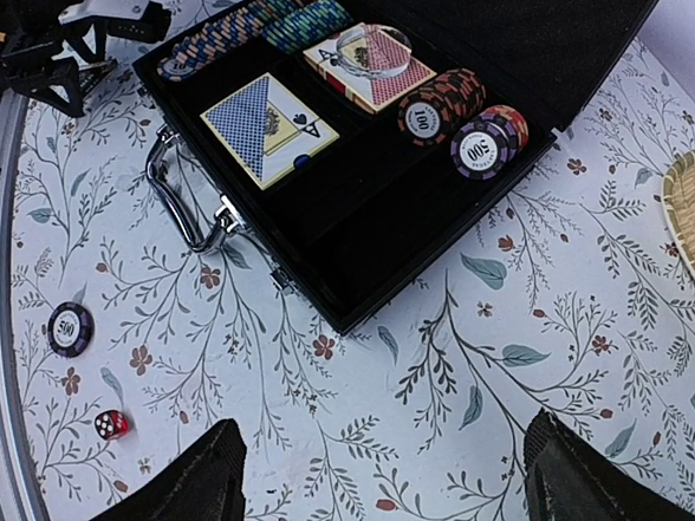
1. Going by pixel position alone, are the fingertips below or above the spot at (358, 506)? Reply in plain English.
In the photo, the fingertips are above the spot at (358, 506).
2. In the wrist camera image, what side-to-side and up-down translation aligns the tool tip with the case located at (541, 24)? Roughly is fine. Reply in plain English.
The move is 110 mm to the right and 117 mm up.
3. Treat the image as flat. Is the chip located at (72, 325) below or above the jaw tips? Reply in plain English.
In the image, the chip located at (72, 325) is above the jaw tips.
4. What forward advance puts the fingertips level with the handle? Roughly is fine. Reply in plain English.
The handle: 157 mm.
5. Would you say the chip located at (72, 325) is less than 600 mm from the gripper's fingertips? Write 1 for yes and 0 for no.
1
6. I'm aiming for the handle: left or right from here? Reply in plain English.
left
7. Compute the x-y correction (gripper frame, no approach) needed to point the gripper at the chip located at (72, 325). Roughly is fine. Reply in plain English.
The sideways and vertical offset from the gripper's axis to the chip located at (72, 325) is 215 mm to the left and 64 mm down.
